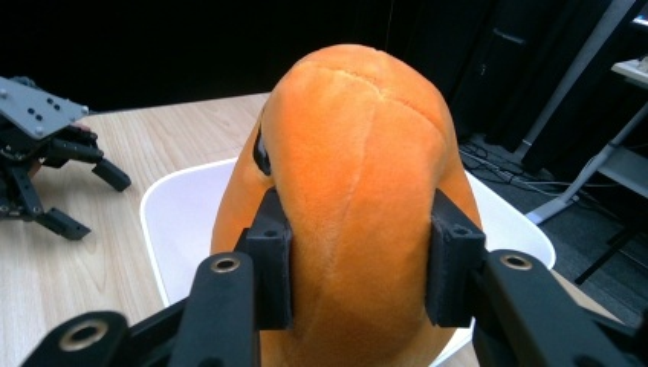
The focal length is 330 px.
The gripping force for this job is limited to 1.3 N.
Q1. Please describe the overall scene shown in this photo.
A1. A black gripper holds a soft orange object above or in front of a white container on a light wooden table. Part of another robotic gripper is visible on the left. The background includes dark curtains or panels, and cables lie on the floor to the right.

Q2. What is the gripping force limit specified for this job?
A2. 1.3 N

Q3. Please tell me the depth of the spot at pixel (508,193) as seen from the camera.
A3. roughly 171.9 centimetres

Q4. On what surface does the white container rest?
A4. On a wooden table.

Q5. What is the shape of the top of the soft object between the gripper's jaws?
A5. The top of the object is rounded like a dome.

Q6. Figure out the depth difference between the spot at pixel (554,233) and the closer plush toy at pixel (355,199)
A6. roughly 146.8 centimetres

Q7. Which would the camera see as farther away: the spot at pixel (560,162) or the spot at pixel (361,340)?
A7. the spot at pixel (560,162)

Q8. How far back from the lens is the white bin at pixel (181,222)?
A8. roughly 24.1 centimetres

